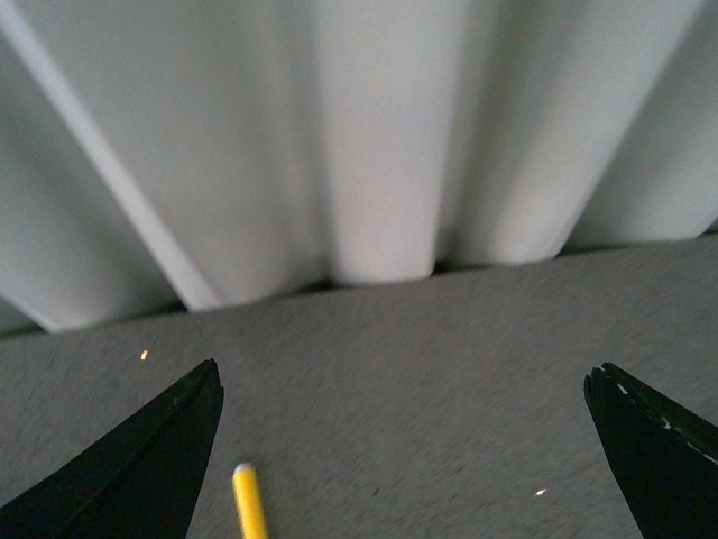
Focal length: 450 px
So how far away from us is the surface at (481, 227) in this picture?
391 mm
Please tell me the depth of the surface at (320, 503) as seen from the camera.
325 mm
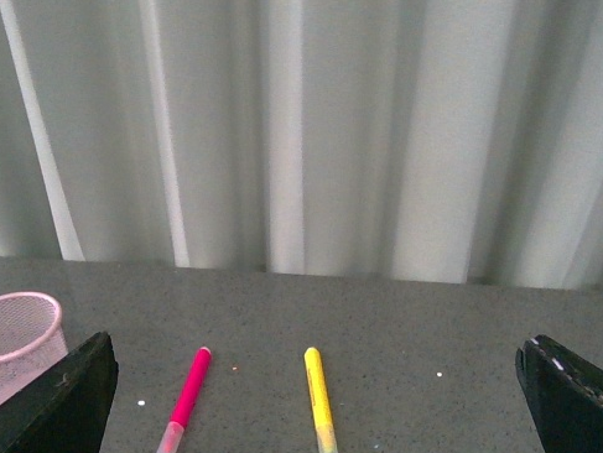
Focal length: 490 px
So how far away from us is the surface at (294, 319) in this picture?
573 mm
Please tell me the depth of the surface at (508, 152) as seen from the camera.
599 mm
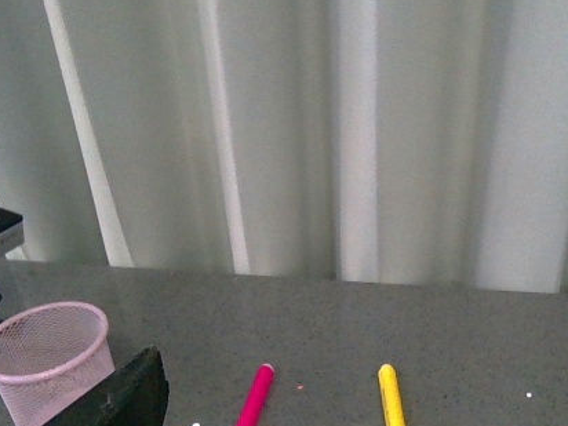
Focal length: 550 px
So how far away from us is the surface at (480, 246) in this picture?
621 mm
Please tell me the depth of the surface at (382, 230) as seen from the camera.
611 mm
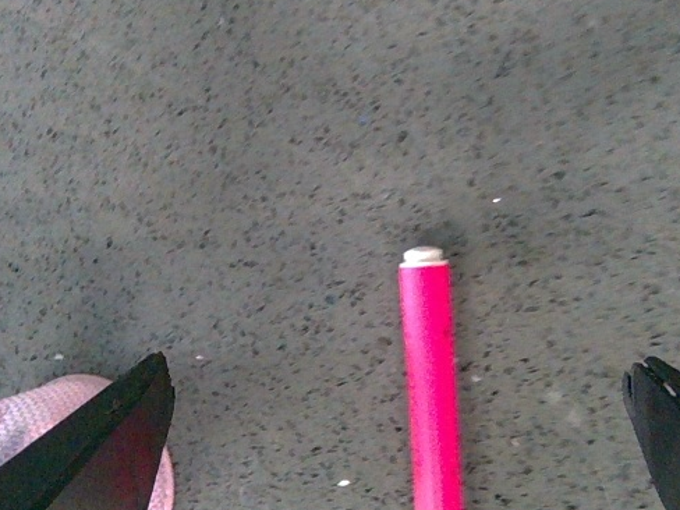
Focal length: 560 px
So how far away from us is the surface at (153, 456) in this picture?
94 mm
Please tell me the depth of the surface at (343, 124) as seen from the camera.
195 mm
